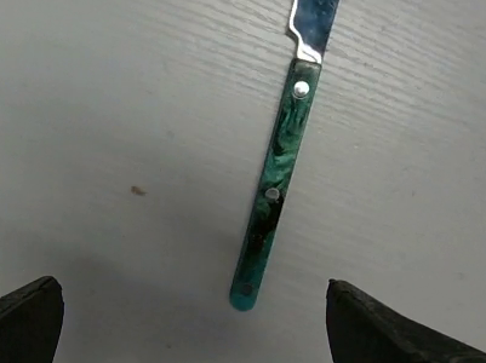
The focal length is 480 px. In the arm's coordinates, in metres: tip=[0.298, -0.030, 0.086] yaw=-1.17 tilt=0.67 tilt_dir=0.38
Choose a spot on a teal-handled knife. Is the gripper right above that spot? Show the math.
Teal-handled knife: at (276, 190)
Spot straight below the gripper: (197, 237)
Error right in the picture ≈ 0.036 m
Error up in the picture ≈ 0.023 m
Picture right, in the arm's axes = (cos(yaw), sin(yaw)) = (cos(-1.17), sin(-1.17)) = (0.390, -0.921)
Picture up, in the arm's axes = (-sin(yaw), cos(yaw)) = (0.921, 0.390)
Move = error right × picture right + error up × picture up = 0.036 × (0.390, -0.921) + 0.023 × (0.921, 0.390) = (0.035, -0.024) m
Target = tip + move = (0.298, -0.030) + (0.035, -0.024) = (0.333, -0.054) m
Length of the move = √(0.035² + (-0.024)²) = 0.042 m
Lined up (within 0.02 m)? 0.042 ≥ 0.02, so no
